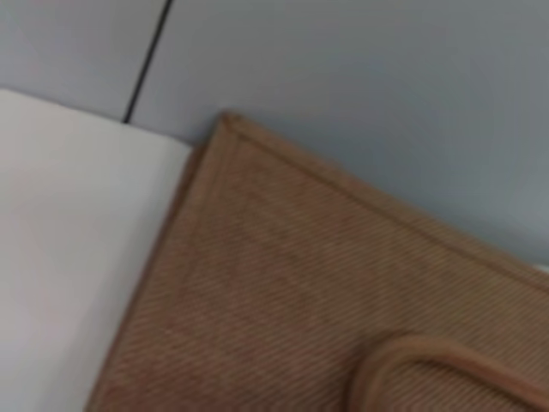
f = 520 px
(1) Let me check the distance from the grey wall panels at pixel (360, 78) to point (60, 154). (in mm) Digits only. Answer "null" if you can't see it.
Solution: 171
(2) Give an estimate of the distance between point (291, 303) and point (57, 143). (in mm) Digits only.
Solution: 156
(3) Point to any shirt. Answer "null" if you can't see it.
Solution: null
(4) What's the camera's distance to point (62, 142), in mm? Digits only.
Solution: 293
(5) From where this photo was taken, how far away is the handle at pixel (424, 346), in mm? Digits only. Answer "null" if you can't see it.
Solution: 290
